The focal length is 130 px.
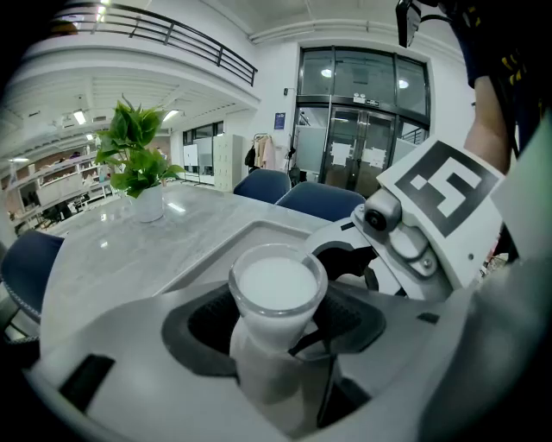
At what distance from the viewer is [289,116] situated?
288.9cm

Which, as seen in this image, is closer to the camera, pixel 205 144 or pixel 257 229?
pixel 257 229

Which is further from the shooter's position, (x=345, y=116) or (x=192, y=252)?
(x=345, y=116)

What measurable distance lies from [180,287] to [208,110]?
5.479 meters

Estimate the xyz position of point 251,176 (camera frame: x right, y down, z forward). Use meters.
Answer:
(-0.170, -0.282, 0.881)

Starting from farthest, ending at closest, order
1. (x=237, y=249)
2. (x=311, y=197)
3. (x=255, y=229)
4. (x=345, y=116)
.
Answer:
(x=345, y=116) → (x=311, y=197) → (x=255, y=229) → (x=237, y=249)

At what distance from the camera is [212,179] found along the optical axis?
4860 mm

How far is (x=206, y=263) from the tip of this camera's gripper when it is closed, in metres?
0.125

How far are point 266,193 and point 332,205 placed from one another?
18.15 inches

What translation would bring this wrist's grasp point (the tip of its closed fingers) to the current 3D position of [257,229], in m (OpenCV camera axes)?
(-0.048, -0.026, 0.170)

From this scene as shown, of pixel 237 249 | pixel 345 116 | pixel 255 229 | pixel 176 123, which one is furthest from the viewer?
pixel 176 123

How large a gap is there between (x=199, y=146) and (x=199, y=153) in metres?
0.291

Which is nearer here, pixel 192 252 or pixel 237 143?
pixel 192 252

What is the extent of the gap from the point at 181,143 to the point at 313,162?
619.2 cm

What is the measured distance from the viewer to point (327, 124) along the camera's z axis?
110.37 inches

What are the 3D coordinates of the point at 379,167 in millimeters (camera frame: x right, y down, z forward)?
(2572, -1237, 2624)

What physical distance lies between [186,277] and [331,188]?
518 mm

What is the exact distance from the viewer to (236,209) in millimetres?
419

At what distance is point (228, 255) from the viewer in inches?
7.75

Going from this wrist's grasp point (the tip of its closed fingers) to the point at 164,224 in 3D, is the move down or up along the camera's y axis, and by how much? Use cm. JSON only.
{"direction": "up", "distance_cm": 3.3}

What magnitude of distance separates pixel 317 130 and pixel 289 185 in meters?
3.177

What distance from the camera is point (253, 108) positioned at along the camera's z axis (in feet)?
10.138

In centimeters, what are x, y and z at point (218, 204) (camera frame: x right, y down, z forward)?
(-20.6, -4.5, 44.6)

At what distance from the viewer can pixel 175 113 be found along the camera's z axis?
104.99 inches

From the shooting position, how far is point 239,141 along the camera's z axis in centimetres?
357.6

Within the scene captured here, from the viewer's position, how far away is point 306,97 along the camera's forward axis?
2698 millimetres

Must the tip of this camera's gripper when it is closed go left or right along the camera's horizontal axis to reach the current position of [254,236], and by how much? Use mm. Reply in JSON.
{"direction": "left", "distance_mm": 51}
